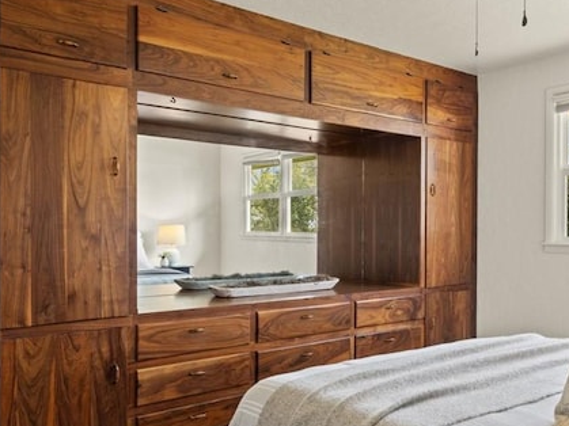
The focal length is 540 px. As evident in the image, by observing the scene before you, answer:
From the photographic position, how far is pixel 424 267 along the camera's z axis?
3.84 metres

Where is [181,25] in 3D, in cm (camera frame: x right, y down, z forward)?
(-53, -96, 281)

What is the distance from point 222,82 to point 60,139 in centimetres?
91

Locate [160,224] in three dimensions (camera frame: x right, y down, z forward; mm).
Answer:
(-705, 68, 3082)

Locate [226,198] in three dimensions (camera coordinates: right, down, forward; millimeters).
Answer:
(-377, -90, 3497)

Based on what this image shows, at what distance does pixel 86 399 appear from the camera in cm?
246

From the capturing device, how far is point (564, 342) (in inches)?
90.4

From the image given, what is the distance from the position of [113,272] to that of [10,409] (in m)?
0.72

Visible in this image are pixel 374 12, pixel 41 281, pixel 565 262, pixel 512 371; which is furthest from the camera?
pixel 565 262

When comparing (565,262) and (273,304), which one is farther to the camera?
(565,262)

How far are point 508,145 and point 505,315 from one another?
127cm

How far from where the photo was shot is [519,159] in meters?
3.93

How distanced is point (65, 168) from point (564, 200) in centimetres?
322

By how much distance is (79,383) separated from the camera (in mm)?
2446

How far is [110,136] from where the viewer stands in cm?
259

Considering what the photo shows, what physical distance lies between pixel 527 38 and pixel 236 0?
1.85 meters

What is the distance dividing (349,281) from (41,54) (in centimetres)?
259

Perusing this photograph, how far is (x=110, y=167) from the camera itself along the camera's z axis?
2586 mm

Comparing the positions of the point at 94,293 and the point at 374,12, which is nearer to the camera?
the point at 94,293

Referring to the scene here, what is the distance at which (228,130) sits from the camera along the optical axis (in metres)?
3.39

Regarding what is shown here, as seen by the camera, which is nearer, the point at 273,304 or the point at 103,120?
the point at 103,120

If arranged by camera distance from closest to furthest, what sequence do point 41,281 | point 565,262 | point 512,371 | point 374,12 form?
point 512,371 → point 41,281 → point 374,12 → point 565,262

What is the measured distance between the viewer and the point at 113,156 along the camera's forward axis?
8.51 ft
